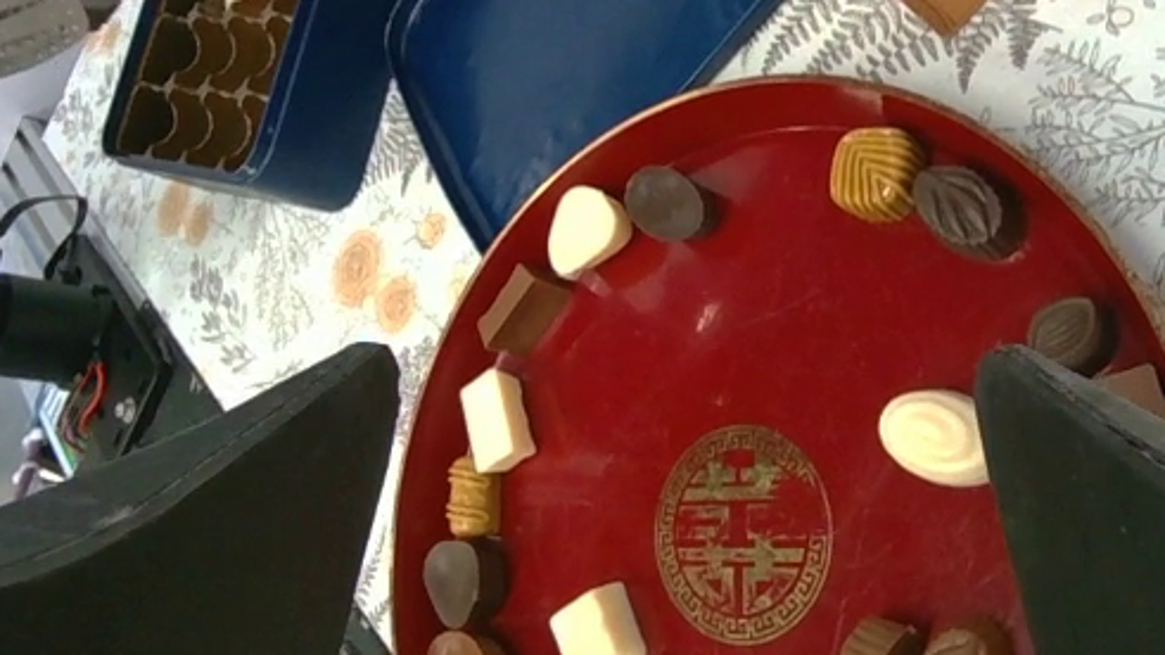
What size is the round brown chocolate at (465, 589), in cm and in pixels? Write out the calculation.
Real span ~ 3.2 cm
Edge pixels: (465, 539), (465, 627)
Span in pixels = 627 - 539 = 88 px
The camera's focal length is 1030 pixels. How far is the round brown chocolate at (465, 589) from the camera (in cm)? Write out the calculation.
Distance from the camera = focal length * real span / span in pixels = 1030 * 3.2 / 88 = 37.5 cm
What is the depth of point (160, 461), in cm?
9.7
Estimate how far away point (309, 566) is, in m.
0.116
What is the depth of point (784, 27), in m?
0.383
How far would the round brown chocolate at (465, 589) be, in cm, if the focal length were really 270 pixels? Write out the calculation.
Distance from the camera = focal length * real span / span in pixels = 270 * 3.2 / 88 = 9.8 cm
